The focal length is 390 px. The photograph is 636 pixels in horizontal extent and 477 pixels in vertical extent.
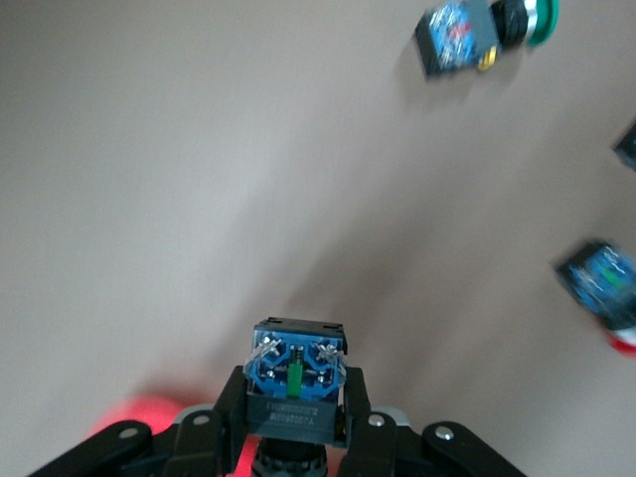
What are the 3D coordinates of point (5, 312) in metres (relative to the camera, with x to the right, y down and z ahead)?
(-0.204, 0.045, 0.247)

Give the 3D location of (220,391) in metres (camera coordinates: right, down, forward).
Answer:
(-0.069, 0.101, 0.262)

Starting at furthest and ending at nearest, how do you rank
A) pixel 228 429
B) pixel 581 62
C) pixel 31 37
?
1. pixel 581 62
2. pixel 31 37
3. pixel 228 429

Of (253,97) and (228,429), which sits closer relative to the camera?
(228,429)

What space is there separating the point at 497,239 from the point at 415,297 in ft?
0.231

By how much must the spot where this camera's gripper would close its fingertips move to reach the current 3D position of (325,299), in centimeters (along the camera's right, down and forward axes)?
(1.3, -2.4, 9.9)

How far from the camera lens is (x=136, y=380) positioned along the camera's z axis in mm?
257

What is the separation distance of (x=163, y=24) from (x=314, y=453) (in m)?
0.255

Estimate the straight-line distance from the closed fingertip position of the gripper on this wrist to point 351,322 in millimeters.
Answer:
107

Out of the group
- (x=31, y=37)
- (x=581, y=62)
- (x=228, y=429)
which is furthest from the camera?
(x=581, y=62)

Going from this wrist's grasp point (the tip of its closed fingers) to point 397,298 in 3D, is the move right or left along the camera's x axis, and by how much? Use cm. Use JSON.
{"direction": "right", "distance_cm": 6.4}

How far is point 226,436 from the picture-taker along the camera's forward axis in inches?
4.80

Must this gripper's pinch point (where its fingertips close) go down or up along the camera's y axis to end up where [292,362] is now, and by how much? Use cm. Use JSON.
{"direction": "up", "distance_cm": 2.1}

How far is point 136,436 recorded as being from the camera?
0.347 feet

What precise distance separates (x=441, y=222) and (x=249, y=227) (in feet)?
0.428

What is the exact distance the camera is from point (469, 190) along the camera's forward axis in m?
0.264

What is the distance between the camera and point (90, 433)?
0.845 feet

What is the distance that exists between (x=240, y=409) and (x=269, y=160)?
162 millimetres

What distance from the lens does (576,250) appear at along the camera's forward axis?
27.1 centimetres

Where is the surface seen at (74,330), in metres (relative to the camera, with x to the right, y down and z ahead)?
(-0.163, 0.058, 0.251)

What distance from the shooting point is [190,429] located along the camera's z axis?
0.111 m

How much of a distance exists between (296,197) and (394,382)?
14.7 cm

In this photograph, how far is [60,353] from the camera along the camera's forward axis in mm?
252

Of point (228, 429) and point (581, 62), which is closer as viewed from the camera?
point (228, 429)

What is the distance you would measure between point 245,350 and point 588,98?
0.965 feet

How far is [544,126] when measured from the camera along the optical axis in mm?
265
